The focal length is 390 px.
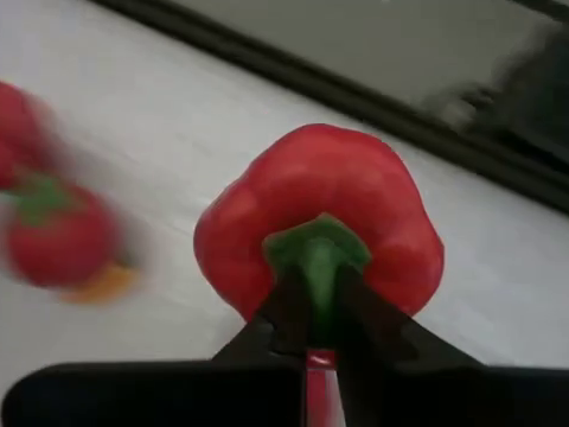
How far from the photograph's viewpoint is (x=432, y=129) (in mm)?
282

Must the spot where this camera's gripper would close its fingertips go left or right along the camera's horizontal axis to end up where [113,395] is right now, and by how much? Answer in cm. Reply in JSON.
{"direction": "left", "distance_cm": 2.7}

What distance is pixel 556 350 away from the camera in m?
0.255

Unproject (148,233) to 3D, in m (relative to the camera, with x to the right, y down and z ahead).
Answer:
(-0.098, 0.014, 0.278)

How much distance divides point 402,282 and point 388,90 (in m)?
0.238

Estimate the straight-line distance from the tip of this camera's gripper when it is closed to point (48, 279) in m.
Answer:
0.186

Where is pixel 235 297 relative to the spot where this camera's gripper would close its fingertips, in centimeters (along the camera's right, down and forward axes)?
(-2.6, 0.5, 0.1)

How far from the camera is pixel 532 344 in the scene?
25.6cm

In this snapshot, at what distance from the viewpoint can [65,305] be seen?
0.870 ft

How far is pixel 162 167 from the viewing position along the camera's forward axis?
0.951 feet

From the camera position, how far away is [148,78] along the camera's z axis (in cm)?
30.8

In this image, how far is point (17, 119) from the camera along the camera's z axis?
0.224 meters

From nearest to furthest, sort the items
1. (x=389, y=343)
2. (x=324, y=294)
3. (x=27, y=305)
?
(x=389, y=343), (x=324, y=294), (x=27, y=305)

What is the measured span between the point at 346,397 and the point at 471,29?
340mm

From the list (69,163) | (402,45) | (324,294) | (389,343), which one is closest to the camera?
(389,343)

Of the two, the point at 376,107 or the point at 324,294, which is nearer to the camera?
the point at 324,294

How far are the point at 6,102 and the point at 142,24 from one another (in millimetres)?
140

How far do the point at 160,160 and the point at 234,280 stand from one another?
20.8 centimetres

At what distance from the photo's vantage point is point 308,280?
94 millimetres

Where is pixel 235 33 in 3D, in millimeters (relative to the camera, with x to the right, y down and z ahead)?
(-38, -140, 299)

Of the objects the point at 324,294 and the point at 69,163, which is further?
the point at 69,163

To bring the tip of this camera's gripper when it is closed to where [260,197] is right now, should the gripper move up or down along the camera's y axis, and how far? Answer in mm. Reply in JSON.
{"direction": "up", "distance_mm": 23}

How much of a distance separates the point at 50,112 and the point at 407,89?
0.283m

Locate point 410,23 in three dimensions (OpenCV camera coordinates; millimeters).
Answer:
(107, -161, 323)

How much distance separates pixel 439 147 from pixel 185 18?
221 mm

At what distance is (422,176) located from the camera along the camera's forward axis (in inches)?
11.28

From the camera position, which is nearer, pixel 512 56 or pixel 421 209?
pixel 421 209
